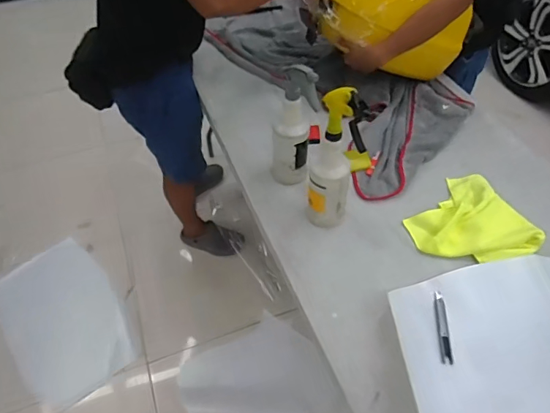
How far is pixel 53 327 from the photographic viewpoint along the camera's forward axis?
170.5 cm

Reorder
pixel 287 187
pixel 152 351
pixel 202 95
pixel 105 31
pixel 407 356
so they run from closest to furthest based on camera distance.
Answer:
1. pixel 407 356
2. pixel 287 187
3. pixel 105 31
4. pixel 202 95
5. pixel 152 351

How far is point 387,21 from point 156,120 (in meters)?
0.708

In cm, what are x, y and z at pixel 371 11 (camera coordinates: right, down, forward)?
(24.5, -49.7, 113.0)

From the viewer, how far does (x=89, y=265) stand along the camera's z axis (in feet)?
5.920

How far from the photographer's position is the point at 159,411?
147.6cm

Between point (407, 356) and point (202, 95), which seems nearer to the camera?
point (407, 356)

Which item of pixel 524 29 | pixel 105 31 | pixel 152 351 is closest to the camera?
pixel 105 31

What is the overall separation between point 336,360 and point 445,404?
0.192 metres

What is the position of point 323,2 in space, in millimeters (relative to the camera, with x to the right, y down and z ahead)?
(127, -532, 1158)

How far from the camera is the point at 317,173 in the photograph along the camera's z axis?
0.908 m

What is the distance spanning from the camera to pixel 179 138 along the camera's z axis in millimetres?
1393

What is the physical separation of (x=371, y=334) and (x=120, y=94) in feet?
3.126

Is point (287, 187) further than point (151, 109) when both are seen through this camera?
No

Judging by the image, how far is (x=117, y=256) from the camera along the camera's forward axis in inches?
72.80

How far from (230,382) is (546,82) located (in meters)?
2.134

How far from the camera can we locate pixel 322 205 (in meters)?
0.938

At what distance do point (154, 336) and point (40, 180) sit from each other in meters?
1.295

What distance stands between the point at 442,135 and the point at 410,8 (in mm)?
330

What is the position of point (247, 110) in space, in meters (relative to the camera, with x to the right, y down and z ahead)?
(-0.078, -0.276, 1.273)

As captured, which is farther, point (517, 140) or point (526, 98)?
point (526, 98)

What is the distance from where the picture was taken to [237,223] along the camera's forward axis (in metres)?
1.819

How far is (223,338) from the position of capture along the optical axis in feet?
5.335
